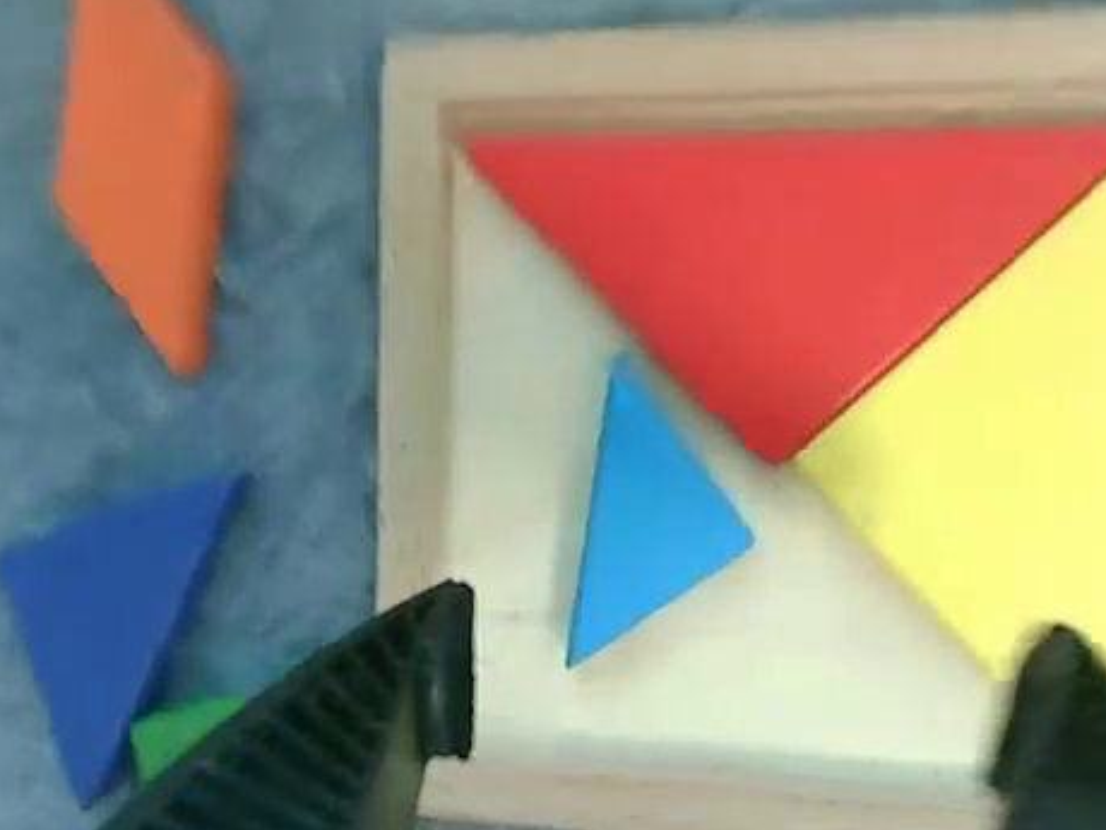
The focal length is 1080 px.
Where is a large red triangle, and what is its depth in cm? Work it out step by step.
Pixel: (792, 258)
Opposite edges: (811, 133), (821, 429)
Size in the image = sqrt((821 - 811)^2 + (429 - 133)^2) = 296 px
Actual size: about 4.1 cm
Distance from the camera = focal length * actual size / size in the image = 1080 * 4.1 / 296 = 15.0 cm
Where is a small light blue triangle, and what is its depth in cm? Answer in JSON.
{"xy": [645, 520], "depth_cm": 16.1}
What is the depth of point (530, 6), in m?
0.168
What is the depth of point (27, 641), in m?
0.181
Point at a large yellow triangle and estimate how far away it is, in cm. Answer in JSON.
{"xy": [1035, 472], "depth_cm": 14.7}
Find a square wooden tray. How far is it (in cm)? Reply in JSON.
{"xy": [417, 415], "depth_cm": 16.6}
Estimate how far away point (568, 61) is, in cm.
15.8
